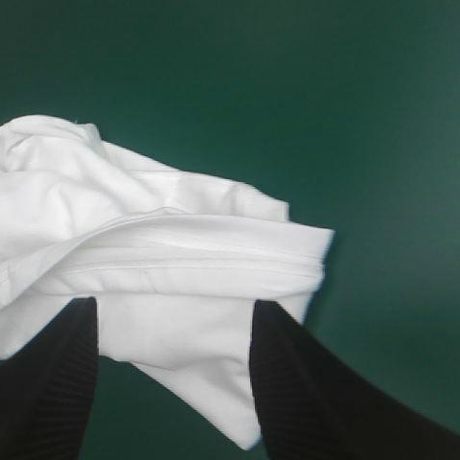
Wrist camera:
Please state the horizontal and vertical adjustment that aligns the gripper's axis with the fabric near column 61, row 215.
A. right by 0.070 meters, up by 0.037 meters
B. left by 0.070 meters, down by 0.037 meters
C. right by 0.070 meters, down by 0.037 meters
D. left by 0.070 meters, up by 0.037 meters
B

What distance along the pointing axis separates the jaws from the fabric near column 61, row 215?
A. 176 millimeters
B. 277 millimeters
A

